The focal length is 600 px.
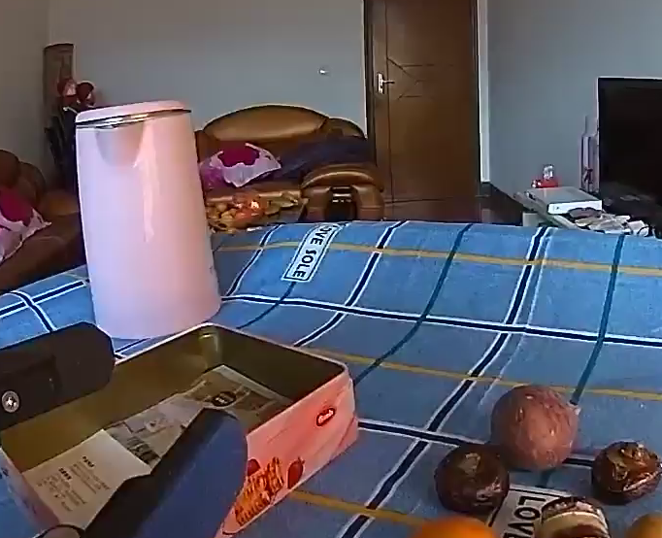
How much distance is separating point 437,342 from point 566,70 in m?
2.789

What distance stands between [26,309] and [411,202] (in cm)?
409.7

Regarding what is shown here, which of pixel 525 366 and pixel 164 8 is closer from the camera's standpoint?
pixel 525 366

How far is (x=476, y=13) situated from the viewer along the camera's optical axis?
425.1 cm

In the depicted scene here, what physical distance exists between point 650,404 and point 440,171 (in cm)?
439.5

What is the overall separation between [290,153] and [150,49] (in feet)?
5.001

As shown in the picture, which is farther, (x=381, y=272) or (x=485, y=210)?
(x=485, y=210)

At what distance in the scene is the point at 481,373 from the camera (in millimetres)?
423

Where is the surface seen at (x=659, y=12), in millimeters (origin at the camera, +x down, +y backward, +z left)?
(-967, -1816, -1171)

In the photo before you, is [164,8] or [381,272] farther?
[164,8]

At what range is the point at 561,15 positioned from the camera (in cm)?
275.6

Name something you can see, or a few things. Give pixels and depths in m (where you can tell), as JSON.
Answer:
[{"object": "open pink tin", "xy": [252, 410]}, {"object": "brown round fruit", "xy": [534, 426], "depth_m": 0.291}]

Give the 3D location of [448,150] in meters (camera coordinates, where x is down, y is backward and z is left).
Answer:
(-0.937, -4.571, -0.913)

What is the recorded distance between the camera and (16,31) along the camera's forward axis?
3.704 meters

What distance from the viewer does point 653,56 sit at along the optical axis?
1.914 m

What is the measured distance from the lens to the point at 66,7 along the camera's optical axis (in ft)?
13.483

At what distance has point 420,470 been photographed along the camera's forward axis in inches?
12.83

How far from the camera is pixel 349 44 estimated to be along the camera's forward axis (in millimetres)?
4286
